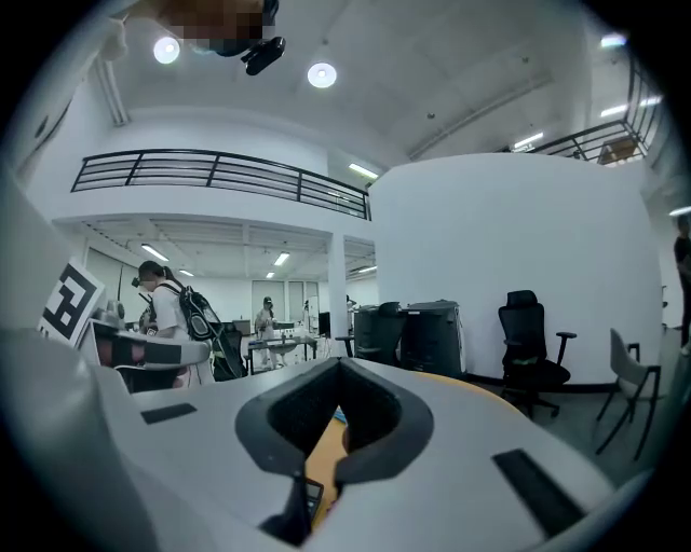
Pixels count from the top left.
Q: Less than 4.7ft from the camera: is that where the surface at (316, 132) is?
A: No.
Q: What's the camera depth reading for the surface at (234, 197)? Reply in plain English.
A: 6.4ft, roughly.
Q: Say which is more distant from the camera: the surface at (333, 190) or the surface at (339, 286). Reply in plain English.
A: The surface at (333, 190) is deeper.
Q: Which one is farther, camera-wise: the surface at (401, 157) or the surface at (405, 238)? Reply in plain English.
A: The surface at (401, 157) is deeper.
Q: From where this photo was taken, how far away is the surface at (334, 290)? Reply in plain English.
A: About 8.6ft from the camera.
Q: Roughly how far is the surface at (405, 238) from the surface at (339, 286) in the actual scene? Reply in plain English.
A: Roughly 4.4ft in a straight line.
